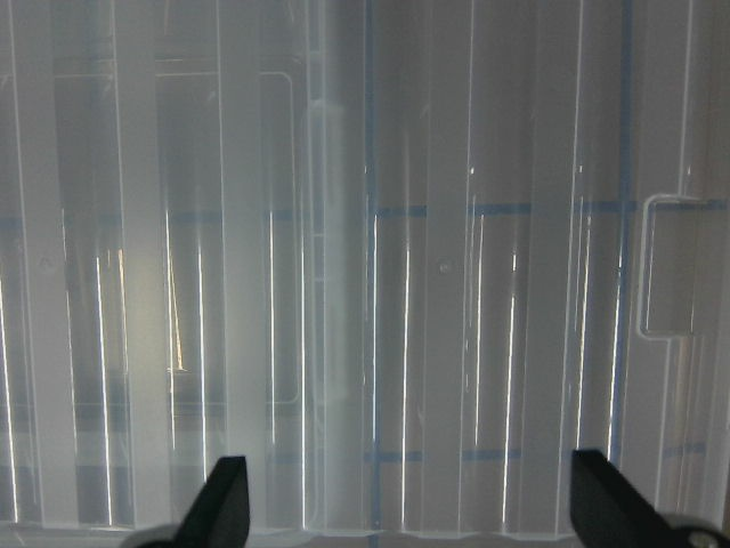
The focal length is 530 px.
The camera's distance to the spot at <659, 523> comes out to 4.4 inches.
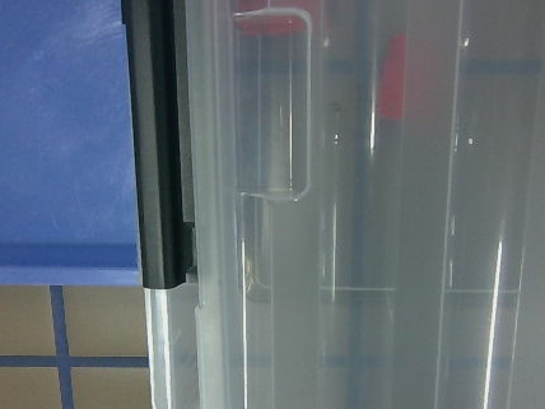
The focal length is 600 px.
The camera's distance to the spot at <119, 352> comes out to 20.0 inches.
